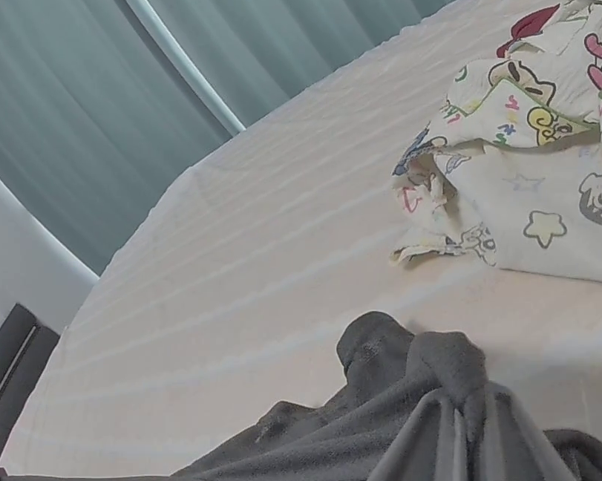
Measured from the camera, is the spot at pixel 125,309 farther than the spot at pixel 520,244? Return a boolean. true
Measured from the camera, is the spot at pixel 248,70 farther than the spot at pixel 158,355? Return a boolean. true
Measured from the camera, is the spot at pixel 237,255 farther than the spot at pixel 162,434? Return a boolean. true
From this vantage point, how far off is the spot at pixel 118,65? Answer in m. 1.598 metres
From the spot at pixel 125,309, how far is the spot at pixel 520,244? Answer in m. 0.739 metres
Using depth, how far is the spot at pixel 162,434 from the spot at pixel 118,65? Answer in m. 1.659 metres
